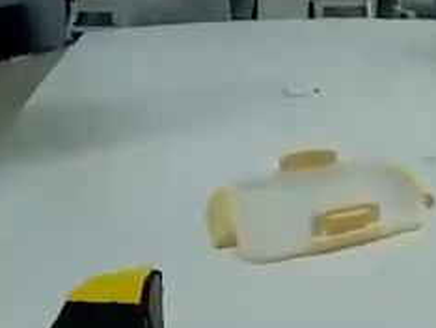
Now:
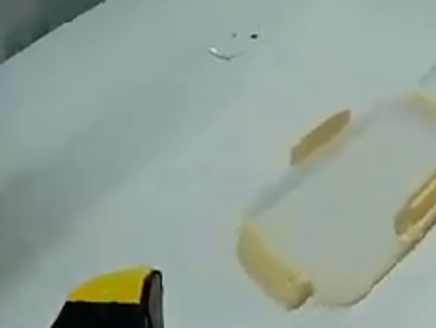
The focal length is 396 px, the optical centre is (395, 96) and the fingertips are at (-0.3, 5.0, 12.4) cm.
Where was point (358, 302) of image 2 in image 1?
[263, 264]
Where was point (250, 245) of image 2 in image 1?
[218, 199]
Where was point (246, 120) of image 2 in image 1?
[275, 137]
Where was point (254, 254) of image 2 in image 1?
[216, 205]
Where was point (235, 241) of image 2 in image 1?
[210, 195]
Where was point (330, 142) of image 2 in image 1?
[316, 169]
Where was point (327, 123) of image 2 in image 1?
[313, 153]
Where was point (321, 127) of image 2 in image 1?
[308, 153]
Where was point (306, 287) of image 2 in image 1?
[231, 238]
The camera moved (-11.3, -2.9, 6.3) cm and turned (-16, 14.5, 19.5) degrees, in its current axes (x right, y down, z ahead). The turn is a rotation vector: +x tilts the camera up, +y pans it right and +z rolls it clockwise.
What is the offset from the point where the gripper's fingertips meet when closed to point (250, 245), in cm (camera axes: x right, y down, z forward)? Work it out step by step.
In image 1: (218, 199)
Lens distortion: large, but it mostly cancels out here
Corrected for the turn = (218, 199) rotated by (16, -14.5, -19.5) degrees = (129, 169)
Shift in x = 129 - 250 = -121 px
Pixels from centre = 129 - 395 = -266 px
Depth = (focal length × move right - pixels from centre × move ahead) / shift = (396 × (-11.3) - (-266) × 6.3) / (-121) = (-4474.8 - (-1675.8)) / (-121) = -2799 / (-121) = 23.1 cm
Right of the camera ≈ -9.4 cm
Down from the camera ≈ 9.6 cm
Offset = (right, down, depth) - fingertips = (-9.4, 9.6, 23.1) - (-0.3, 5.0, 12.4) = (-9.1, 4.6, 10.7) cm
Would the fingertips close on that exact spot? no
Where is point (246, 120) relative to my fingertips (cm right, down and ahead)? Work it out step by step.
In image 1: (275, 137)
Lens distortion: small
Corrected for the turn = (275, 137) rotated by (16, -14.5, -19.5) degrees = (160, 86)
Shift in x = 160 - 246 = -86 px
Pixels from centre = 160 - 395 = -235 px
Depth = (focal length × move right - pixels from centre × move ahead) / shift = (396 × (-11.3) - (-235) × 6.3) / (-86) = (-4474.8 - (-1480.5)) / (-86) = -2994.3 / (-86) = 34.8 cm
Right of the camera ≈ -13.8 cm
Down from the camera ≈ 2.2 cm
Offset = (right, down, depth) - fingertips = (-13.8, 2.2, 34.8) - (-0.3, 5.0, 12.4) = (-13.5, -2.8, 22.4) cm
Would the fingertips close on that exact spot? no
